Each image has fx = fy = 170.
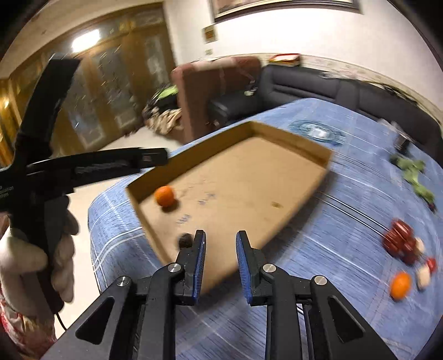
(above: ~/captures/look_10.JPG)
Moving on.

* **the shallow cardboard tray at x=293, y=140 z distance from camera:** 0.299 metres
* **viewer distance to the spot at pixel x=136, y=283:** 0.067 metres
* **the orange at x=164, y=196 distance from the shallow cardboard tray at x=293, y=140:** 0.255 metres
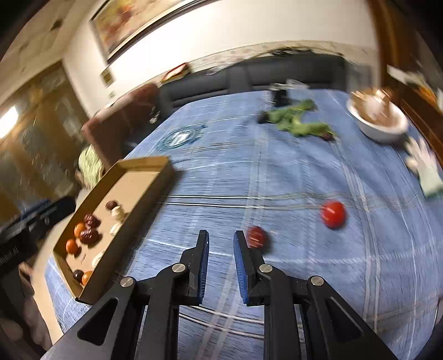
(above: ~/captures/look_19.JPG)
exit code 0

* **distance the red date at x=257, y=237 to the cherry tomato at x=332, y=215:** 0.090 metres
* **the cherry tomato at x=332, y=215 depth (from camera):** 0.155 metres
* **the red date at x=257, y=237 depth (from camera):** 0.175 metres
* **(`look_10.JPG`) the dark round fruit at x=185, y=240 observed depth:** 0.190 metres
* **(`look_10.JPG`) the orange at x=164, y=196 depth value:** 0.234 metres
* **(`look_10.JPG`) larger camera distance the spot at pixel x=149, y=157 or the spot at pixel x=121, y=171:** the spot at pixel x=149, y=157
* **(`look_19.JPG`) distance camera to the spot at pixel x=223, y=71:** 1.127 metres
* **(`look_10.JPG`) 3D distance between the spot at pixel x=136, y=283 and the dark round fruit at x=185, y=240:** 0.123 metres
